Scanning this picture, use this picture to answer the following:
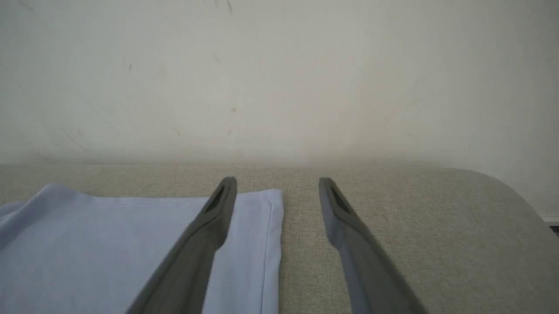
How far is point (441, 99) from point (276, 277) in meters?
0.356

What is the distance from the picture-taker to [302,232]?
25.6 cm

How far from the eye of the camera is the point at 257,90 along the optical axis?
0.346 m

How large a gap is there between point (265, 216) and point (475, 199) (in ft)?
0.977

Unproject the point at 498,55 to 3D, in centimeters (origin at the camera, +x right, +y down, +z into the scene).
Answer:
(30.5, -13.8, 28.0)

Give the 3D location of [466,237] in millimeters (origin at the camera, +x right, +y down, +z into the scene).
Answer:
(228, 98, 251)

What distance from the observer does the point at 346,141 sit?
16.05 inches

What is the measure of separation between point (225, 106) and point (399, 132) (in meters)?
0.312

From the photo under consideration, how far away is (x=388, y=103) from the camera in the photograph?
1.135 feet

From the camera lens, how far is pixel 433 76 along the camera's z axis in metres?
0.309

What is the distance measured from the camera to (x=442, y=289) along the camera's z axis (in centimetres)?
20.7

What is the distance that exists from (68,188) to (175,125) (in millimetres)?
188

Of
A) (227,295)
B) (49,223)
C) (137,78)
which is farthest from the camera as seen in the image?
(137,78)

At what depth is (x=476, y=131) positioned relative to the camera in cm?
37.1

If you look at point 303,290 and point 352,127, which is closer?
point 303,290

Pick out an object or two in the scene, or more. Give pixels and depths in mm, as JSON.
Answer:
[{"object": "hem", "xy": [266, 262], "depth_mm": 228}]

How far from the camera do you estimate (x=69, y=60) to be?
0.331m

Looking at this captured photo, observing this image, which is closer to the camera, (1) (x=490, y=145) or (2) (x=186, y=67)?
(2) (x=186, y=67)
